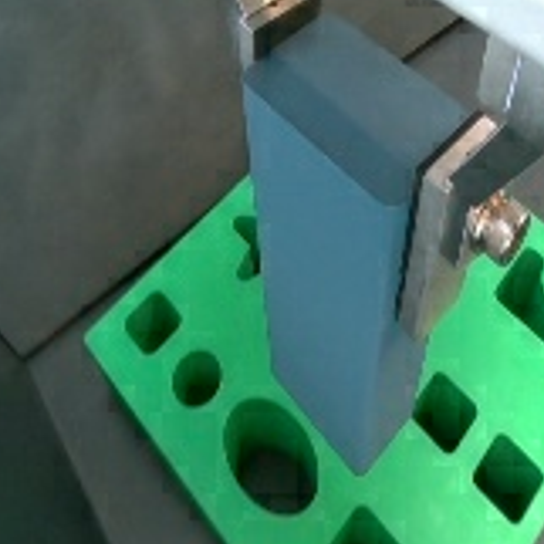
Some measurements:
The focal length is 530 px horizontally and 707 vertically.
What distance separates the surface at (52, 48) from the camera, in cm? Approximately 36 centimetres.
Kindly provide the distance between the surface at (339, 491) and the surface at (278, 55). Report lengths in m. Around 0.17 metres, point to point.
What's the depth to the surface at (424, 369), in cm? 28 centimetres or so.
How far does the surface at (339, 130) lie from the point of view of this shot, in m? It's roughly 0.12 metres from the lens.
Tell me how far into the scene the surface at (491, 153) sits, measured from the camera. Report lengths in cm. The surface at (491, 153) sits about 11 centimetres away.
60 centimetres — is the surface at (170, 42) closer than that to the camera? Yes.
